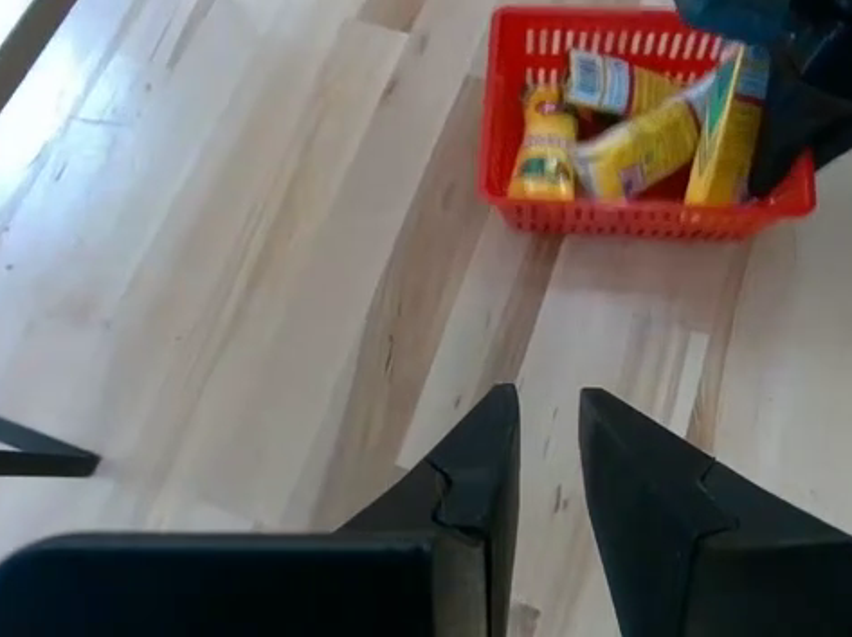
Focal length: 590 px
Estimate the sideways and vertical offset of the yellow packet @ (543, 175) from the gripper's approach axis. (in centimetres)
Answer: right by 1.4; up by 2.4
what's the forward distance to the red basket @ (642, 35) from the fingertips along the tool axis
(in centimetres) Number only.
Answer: 22.3
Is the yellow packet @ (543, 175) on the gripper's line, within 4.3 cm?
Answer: Yes
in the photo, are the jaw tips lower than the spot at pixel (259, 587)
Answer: No
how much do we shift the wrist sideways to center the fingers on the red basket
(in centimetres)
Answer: right by 6.4
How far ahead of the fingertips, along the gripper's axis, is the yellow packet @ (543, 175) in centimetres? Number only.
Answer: 19.0
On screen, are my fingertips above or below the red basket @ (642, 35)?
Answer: Below
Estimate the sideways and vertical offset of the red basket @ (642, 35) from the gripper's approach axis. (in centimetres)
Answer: right by 6.4; up by 8.9
